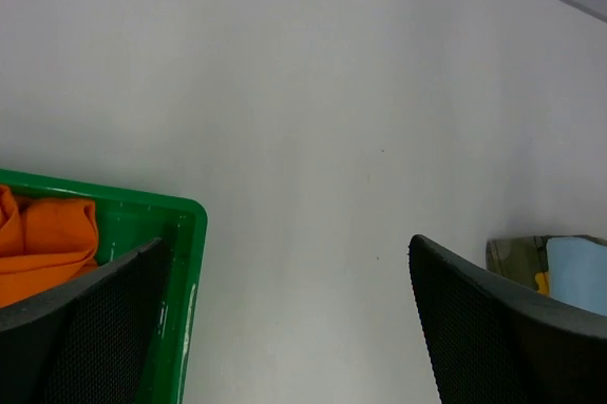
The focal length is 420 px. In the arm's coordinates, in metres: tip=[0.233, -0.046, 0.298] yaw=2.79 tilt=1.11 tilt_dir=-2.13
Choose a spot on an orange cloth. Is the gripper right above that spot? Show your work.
Orange cloth: pixel (12, 247)
Where the gripper would land: (185, 262)
Error right in the picture: about -0.133 m
Error up in the picture: about 0.010 m
Picture right, in the arm's axes = (cos(yaw), sin(yaw)) = (cos(2.79), sin(2.79)) = (-0.939, 0.344)
Picture up, in the arm's axes = (-sin(yaw), cos(yaw)) = (-0.344, -0.939)
Move = error right * picture right + error up * picture up = -0.133 * (-0.939, 0.344) + 0.010 * (-0.344, -0.939) = (0.121, -0.055) m
Goal = tip + move = (0.233, -0.046) + (0.121, -0.055) = (0.354, -0.101) m
Length of the move = sqrt(0.121^2 + (-0.055)^2) = 0.133 m
Lined up (within 0.02 m)? 0.133 >= 0.02, so no
